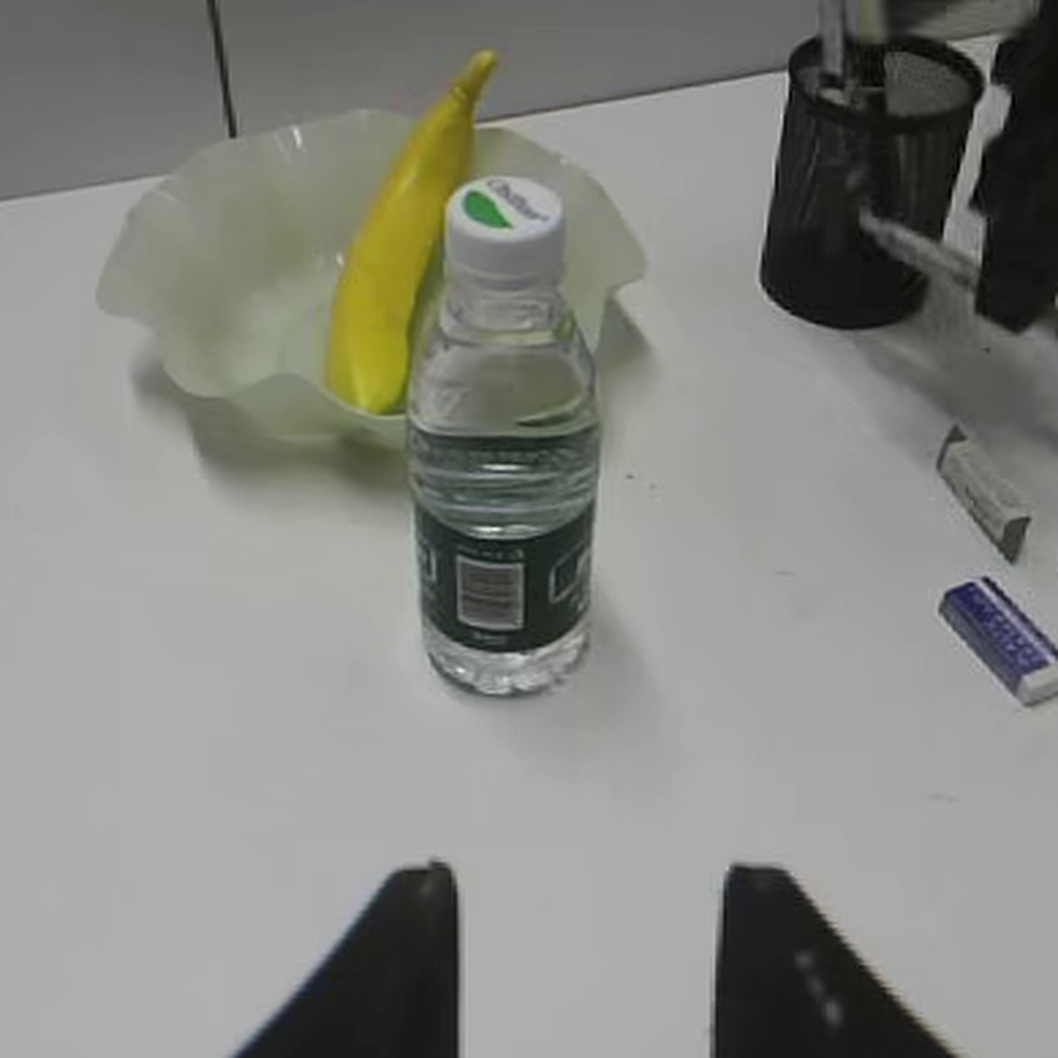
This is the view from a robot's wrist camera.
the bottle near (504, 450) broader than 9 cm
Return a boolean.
False
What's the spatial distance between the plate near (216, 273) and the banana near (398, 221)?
8 cm.
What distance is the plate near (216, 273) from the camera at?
58 cm.
